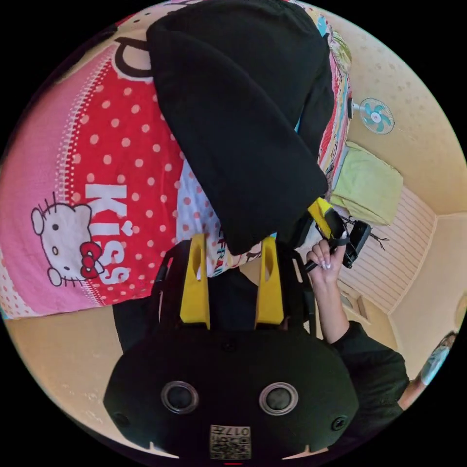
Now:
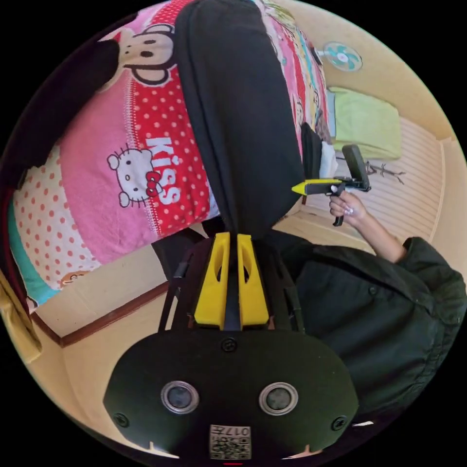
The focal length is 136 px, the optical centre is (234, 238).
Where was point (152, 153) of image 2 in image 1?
[91, 212]
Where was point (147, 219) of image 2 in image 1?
[86, 297]
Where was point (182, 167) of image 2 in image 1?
[137, 239]
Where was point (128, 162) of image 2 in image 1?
[55, 226]
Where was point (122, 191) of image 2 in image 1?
[51, 267]
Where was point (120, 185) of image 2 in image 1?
[47, 258]
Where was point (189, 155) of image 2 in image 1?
[152, 222]
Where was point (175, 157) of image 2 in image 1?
[128, 223]
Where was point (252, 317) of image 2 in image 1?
on the gripper
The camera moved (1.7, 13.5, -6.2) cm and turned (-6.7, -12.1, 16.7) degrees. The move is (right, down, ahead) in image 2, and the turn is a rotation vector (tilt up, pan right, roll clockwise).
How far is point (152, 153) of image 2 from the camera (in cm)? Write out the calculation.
Same point in image 1: (91, 212)
Lens distortion: too large to triangulate
Estimated depth ≈ 16.5 cm
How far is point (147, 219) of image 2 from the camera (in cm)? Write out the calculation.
Same point in image 1: (86, 297)
Lens distortion: too large to triangulate
Estimated depth ≈ 20.0 cm
